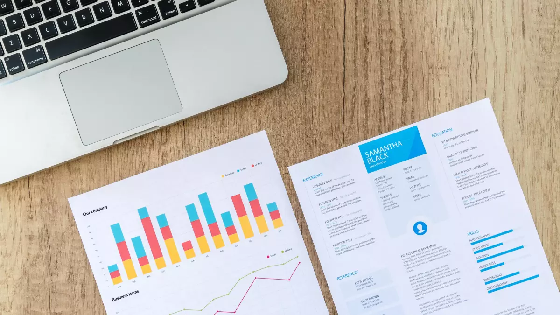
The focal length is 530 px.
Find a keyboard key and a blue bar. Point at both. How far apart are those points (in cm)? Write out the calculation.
Keyboard key: pixel (90, 36), depth ≈ 50.8 cm
Blue bar: pixel (513, 283), depth ≈ 53.1 cm
Offset in the image plane ≈ 48.1 cm
Depth offset = 53.1 − 50.8 = 2.3 cm
Distance = √(offset in the image plane² + depth offset²) = √(48.1² + 2.3²) = 48.2 cm
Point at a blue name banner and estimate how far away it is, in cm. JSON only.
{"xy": [392, 149], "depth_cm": 53.8}
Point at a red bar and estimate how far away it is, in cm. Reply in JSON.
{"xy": [151, 237], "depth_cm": 54.6}
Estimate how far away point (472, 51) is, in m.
0.540
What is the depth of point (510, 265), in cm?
53.2
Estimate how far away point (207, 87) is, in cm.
51.0
